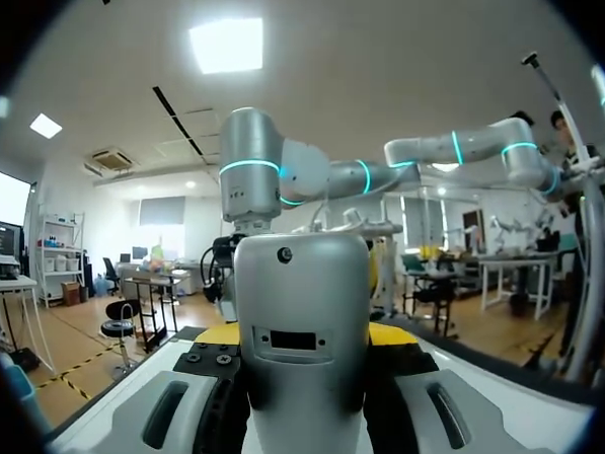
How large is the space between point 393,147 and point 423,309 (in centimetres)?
285.9

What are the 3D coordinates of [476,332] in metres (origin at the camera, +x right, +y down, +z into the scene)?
(1.891, 1.147, 1.544)

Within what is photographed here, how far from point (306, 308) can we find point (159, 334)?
2.530 meters

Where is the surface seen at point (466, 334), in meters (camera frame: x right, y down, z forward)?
(1.762, 1.158, 1.590)

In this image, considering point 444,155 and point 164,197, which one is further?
point 164,197

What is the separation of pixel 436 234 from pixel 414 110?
3.075 meters

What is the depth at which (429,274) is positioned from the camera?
1.829 meters

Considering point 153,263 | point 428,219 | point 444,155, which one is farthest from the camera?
point 428,219

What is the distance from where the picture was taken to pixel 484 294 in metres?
2.213

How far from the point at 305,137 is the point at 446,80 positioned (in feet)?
6.919

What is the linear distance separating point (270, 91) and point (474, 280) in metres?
4.861

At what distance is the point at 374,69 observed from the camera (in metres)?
1.574

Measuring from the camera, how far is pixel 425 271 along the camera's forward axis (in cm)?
193.0

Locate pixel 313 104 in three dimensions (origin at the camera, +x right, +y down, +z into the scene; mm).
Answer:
(119, -1434, 2228)

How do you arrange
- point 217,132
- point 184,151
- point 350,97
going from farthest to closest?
point 184,151
point 217,132
point 350,97

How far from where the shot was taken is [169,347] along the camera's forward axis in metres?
0.363

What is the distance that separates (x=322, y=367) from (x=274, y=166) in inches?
11.88

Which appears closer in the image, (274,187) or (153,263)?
(274,187)

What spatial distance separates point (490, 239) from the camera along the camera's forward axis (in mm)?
3364

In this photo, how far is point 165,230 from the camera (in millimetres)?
4246

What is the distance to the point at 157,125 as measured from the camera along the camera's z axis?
2.140 meters

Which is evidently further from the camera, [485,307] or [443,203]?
[443,203]

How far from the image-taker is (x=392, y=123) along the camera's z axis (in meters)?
2.472
